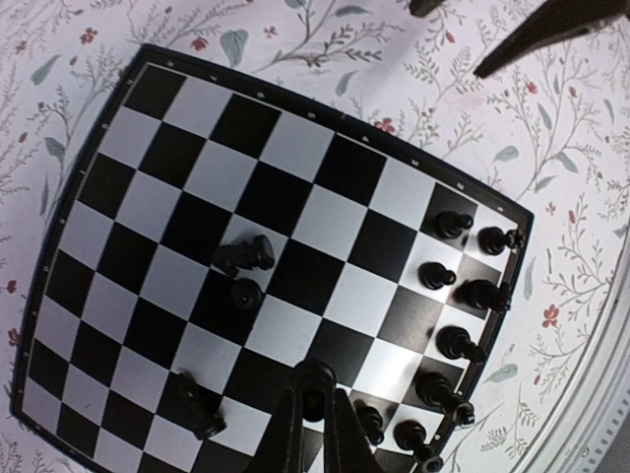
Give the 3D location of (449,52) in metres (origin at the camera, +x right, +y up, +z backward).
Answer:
(0.102, 0.133, -0.211)

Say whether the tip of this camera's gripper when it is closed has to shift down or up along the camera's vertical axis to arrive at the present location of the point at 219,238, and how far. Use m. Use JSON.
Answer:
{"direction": "up", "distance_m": 0.048}

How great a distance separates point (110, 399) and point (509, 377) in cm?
26.4

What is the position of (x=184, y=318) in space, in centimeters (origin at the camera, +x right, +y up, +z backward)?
(-6.8, -4.7, -16.7)

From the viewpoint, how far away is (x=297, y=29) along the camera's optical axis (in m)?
0.203

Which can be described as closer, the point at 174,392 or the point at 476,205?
the point at 174,392

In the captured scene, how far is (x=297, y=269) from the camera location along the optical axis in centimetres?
17.4

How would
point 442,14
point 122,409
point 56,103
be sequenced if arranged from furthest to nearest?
point 442,14, point 56,103, point 122,409

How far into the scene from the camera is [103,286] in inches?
6.47

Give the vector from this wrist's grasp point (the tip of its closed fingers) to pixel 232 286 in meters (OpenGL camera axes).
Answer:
(-0.041, 0.024, -0.073)

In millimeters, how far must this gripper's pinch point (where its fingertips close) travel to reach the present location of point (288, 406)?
17

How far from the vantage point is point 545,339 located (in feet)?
0.659

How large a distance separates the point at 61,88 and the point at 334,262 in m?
0.233

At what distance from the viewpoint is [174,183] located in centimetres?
17.2

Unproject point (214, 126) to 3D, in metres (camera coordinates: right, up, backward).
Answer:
(-0.055, 0.059, -0.177)

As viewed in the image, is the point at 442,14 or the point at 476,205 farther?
the point at 442,14

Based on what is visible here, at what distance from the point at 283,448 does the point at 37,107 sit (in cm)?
27.4

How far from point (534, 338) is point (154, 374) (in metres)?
0.253

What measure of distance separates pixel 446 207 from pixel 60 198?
232 mm

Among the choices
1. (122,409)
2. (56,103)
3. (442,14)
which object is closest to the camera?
(122,409)

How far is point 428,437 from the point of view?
172mm

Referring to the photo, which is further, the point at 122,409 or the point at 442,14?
the point at 442,14

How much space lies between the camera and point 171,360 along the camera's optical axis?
0.165m

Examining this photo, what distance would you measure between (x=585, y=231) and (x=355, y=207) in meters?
0.201

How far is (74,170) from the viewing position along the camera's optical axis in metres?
0.167

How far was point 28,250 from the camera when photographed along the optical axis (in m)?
0.176

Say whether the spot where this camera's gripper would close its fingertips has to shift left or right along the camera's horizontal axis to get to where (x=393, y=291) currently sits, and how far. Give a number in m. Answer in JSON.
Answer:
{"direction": "right", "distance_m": 0.044}
